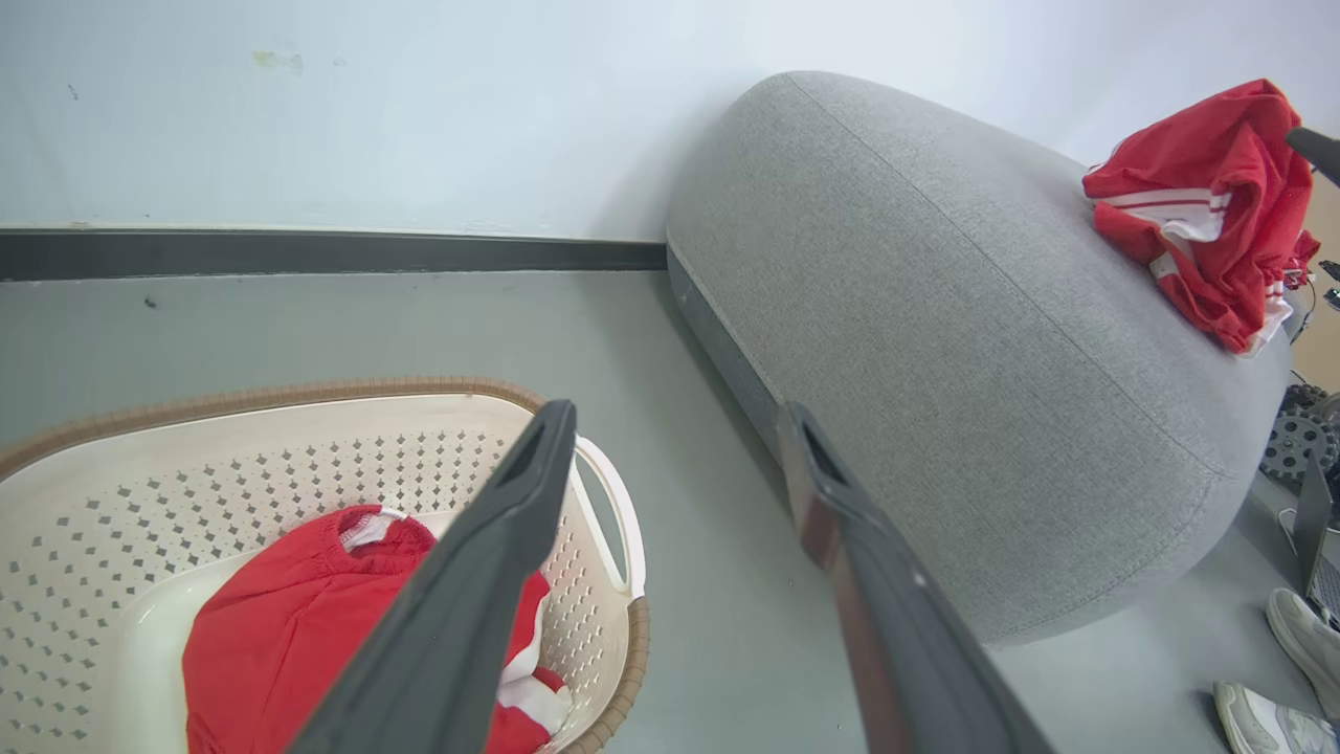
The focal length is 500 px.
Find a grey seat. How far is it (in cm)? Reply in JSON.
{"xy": [909, 294], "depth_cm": 37.9}
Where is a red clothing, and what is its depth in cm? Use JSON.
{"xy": [1202, 184], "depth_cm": 36.5}
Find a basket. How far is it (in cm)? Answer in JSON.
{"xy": [151, 493], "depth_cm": 25.7}
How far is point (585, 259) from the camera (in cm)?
65.2
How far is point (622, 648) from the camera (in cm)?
27.5
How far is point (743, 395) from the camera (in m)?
0.54
